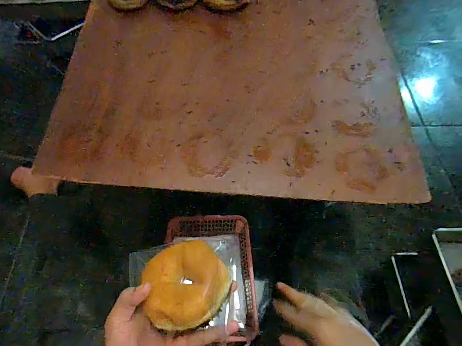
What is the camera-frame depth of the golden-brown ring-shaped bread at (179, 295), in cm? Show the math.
Opposite edges: (186, 240), (186, 331)
Physical span across the line of sight ~ 9.2 cm
Apparent span = 331 - 240 = 91 px
Focal length ~ 280 px
Distance from the camera = focal length * physical span / apparent span = 280 * 9.2 / 91 = 28.3 cm
